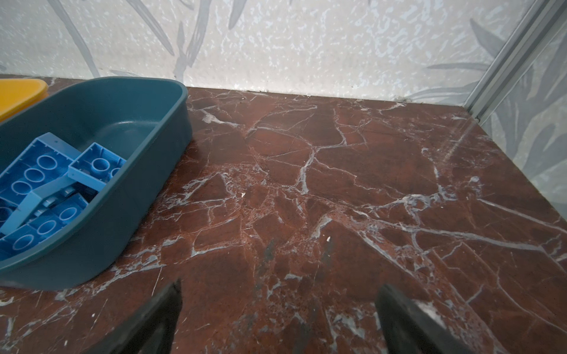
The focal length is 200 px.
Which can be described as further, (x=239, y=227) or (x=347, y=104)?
(x=347, y=104)

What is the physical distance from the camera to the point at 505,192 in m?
0.232

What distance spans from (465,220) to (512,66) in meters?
0.298

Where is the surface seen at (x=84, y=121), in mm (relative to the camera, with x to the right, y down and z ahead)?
(-260, -73, 272)

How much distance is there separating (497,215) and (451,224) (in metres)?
0.055

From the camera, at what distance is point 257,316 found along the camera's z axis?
15.3cm

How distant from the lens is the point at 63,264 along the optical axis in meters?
0.136

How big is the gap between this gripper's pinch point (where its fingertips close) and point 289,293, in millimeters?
80

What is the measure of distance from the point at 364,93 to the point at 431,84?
0.393ft

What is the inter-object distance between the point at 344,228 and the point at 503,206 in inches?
7.23

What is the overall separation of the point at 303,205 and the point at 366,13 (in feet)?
1.069

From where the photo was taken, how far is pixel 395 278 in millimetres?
171

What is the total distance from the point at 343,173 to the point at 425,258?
0.113 metres

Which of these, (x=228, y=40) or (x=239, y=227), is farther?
(x=228, y=40)

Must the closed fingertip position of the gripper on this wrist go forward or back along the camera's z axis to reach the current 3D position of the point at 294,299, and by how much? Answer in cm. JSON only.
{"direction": "forward", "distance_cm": 6.6}

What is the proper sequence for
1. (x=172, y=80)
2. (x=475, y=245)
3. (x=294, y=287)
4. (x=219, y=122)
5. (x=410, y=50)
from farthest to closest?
(x=410, y=50) → (x=219, y=122) → (x=172, y=80) → (x=475, y=245) → (x=294, y=287)

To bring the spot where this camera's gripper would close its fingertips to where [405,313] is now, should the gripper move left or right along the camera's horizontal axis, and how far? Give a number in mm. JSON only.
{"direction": "right", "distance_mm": 48}

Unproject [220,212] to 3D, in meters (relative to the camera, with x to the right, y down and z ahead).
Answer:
(-0.059, 0.034, 0.213)

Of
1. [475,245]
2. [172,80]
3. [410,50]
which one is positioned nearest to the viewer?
[475,245]

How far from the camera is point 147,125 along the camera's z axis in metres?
0.306

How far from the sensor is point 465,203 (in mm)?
221

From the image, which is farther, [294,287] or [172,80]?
[172,80]

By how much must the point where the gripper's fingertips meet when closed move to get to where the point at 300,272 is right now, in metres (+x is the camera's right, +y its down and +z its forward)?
(0.022, 0.026, 0.080)

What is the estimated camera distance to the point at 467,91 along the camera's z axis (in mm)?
381

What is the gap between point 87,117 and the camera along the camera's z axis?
0.899 ft

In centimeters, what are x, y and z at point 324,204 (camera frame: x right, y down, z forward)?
(5.3, 2.7, 22.1)

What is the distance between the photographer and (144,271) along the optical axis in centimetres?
17.3
